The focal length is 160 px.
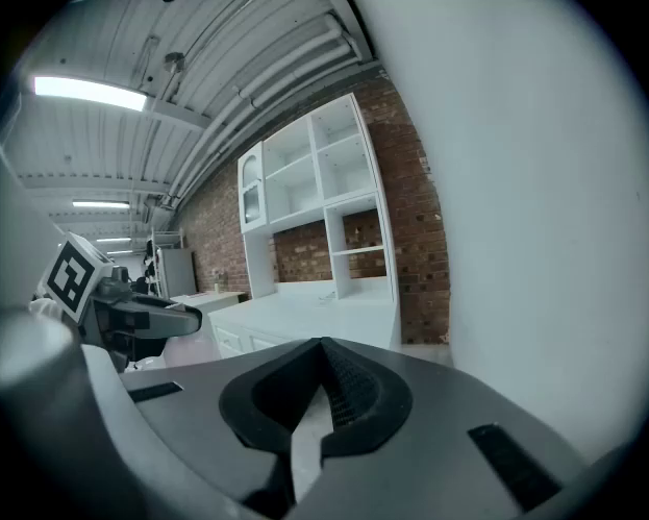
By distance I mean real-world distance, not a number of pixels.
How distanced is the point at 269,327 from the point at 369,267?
70.1 centimetres

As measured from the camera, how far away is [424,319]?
0.86 m

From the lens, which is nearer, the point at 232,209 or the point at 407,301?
the point at 407,301

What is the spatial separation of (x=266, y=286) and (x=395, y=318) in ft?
3.35

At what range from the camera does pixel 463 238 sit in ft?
1.71

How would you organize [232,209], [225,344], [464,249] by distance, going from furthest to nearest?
[232,209], [225,344], [464,249]

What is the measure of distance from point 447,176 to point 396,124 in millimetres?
612

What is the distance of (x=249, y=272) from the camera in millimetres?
1119

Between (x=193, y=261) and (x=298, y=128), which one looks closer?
(x=298, y=128)

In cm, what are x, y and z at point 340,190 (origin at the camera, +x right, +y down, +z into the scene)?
(10.1, -45.5, 97.0)

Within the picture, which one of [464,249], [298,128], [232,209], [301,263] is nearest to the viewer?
[464,249]

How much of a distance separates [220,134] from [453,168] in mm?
2130

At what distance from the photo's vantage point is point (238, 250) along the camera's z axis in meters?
1.67

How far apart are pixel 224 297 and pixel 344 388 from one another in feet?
5.88

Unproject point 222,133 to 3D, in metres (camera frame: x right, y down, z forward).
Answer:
(-1.139, -1.394, 1.287)

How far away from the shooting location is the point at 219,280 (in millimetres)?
1742

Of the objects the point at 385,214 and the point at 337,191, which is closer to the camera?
the point at 385,214

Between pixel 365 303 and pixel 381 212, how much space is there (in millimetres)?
424

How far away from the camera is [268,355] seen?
78 mm

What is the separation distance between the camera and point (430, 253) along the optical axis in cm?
82.3

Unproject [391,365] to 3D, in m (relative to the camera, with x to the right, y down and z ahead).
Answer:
(0.033, 0.053, 0.066)

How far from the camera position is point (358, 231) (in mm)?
1018

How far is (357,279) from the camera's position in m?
0.97
